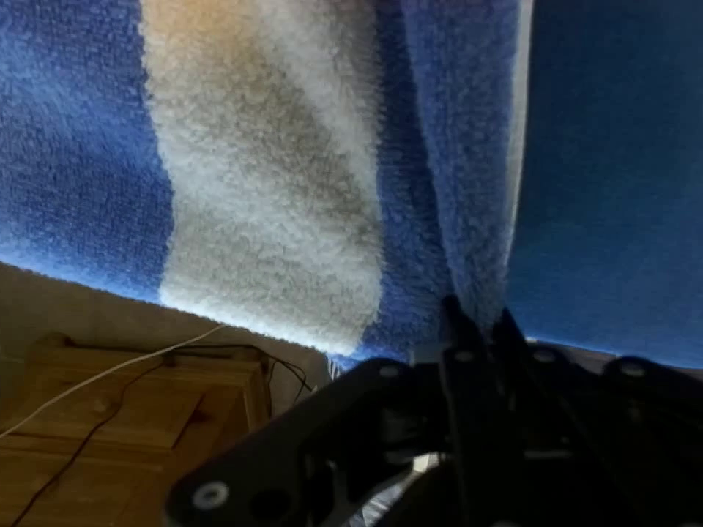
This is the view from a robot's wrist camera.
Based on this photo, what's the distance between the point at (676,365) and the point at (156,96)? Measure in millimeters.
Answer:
The actual distance between the point at (676,365) and the point at (156,96) is close to 222 millimeters.
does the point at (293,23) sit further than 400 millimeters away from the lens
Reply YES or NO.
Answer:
NO.
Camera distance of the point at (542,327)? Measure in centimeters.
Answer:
The point at (542,327) lies at roughly 21.5 centimeters from the camera.
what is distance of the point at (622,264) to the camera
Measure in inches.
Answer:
Seen from the camera, the point at (622,264) lies at a depth of 7.7 inches.
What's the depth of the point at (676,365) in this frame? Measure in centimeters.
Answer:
From where the picture was taken, the point at (676,365) is about 21.5 centimeters away.
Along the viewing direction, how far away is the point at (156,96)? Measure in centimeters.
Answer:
From the viewpoint of this photo, the point at (156,96) is 17.6 centimeters away.
